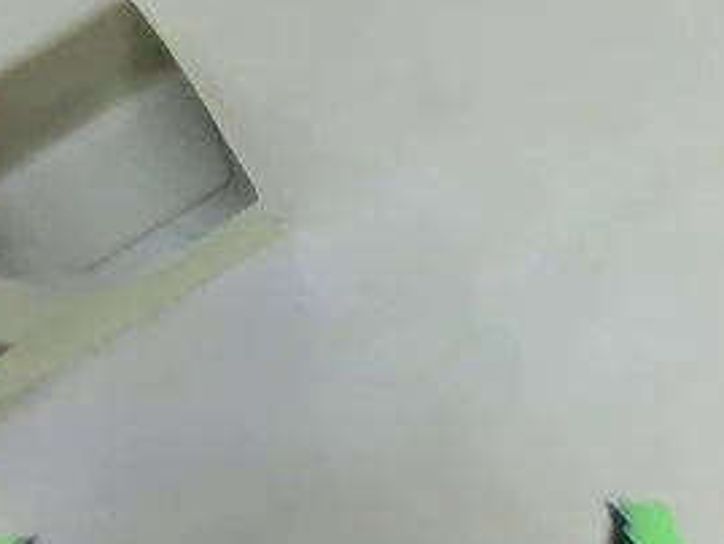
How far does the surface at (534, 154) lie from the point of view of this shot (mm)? Roughly 392 mm.
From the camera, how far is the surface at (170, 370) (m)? 0.386 m.
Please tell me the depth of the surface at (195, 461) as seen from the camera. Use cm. I'd say 38.3 cm.
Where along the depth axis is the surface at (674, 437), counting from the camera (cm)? I'd say 38.2 cm.
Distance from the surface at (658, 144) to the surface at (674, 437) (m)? approx 0.120 m
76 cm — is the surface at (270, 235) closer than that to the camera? Yes
